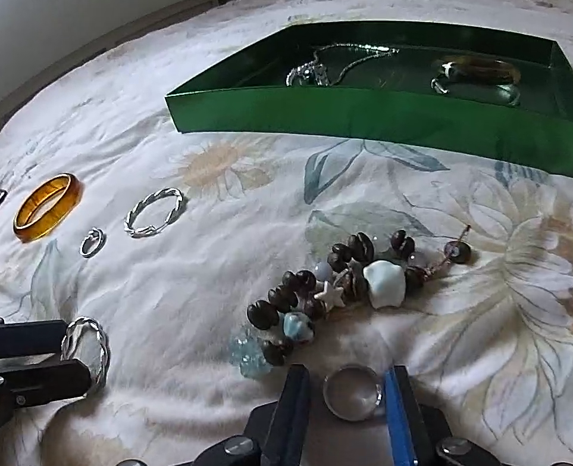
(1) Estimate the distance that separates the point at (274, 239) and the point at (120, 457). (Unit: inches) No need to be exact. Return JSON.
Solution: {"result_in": 4}
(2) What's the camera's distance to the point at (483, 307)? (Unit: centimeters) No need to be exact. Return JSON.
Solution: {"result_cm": 11}
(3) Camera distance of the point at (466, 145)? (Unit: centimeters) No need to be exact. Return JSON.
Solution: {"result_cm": 19}
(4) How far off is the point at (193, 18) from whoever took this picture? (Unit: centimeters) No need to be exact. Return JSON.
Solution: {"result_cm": 106}
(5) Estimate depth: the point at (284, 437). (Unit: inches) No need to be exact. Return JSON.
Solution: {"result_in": 3}
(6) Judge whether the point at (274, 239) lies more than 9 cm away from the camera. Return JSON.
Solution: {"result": true}
